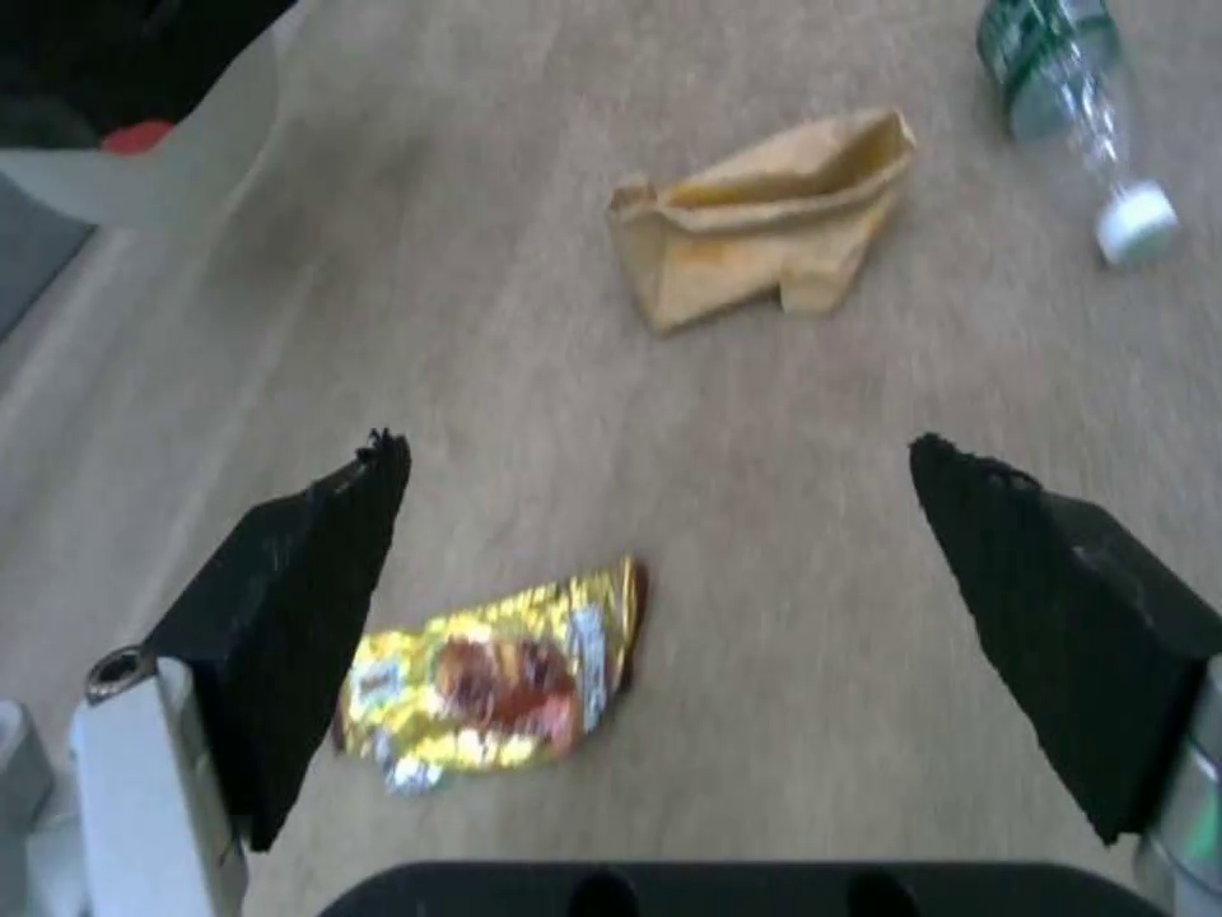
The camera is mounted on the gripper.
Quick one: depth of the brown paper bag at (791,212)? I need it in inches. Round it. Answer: Looks like 15 inches.
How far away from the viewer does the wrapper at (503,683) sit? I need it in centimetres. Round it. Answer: 36 centimetres from the camera.
